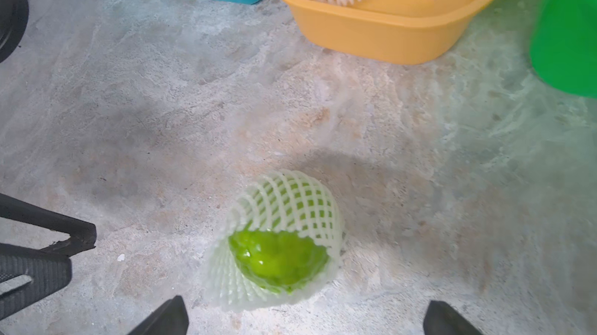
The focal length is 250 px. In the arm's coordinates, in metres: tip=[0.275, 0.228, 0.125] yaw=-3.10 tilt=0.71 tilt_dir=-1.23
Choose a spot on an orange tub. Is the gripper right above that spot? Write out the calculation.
Orange tub: pixel (403, 28)
Going straight down, the gripper lands at: (339, 266)
Error right in the picture ≈ 0.050 m
Error up in the picture ≈ 0.142 m
Picture right, in the arm's axes = (cos(yaw), sin(yaw)) = (cos(-3.10), sin(-3.10)) = (-0.999, -0.042)
Picture up, in the arm's axes = (-sin(yaw), cos(yaw)) = (0.042, -0.999)
Move = error right × picture right + error up × picture up = 0.050 × (-0.999, -0.042) + 0.142 × (0.042, -0.999) = (-0.044, -0.144) m
Target = tip + move = (0.275, 0.228) + (-0.044, -0.144) = (0.231, 0.084) m
Distance to move = √((-0.044)² + (-0.144)²) = 0.151 m
Lined up (within 0.02 m)? 0.151 ≥ 0.02, so no
